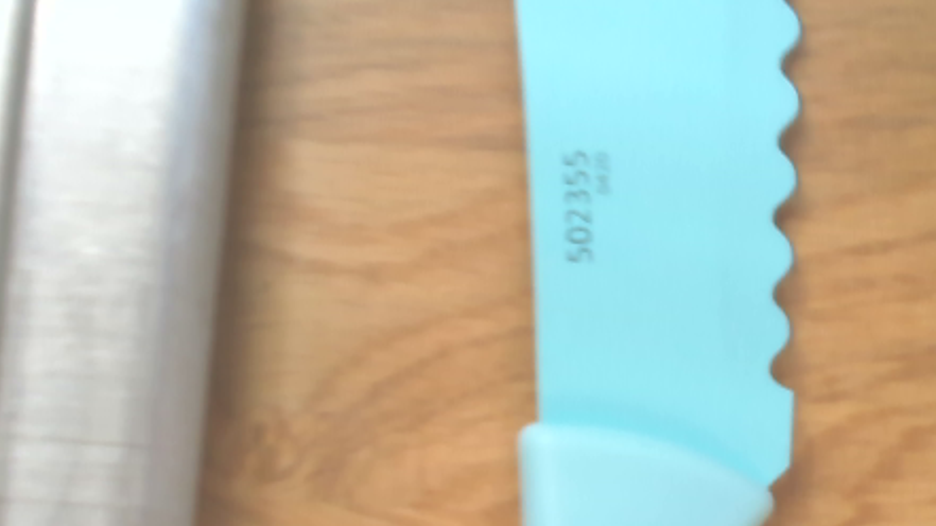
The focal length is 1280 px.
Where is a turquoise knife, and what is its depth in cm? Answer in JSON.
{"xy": [656, 22], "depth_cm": 16.9}
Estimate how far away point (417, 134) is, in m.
0.171
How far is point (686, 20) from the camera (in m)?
0.169
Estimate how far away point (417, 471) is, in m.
0.170
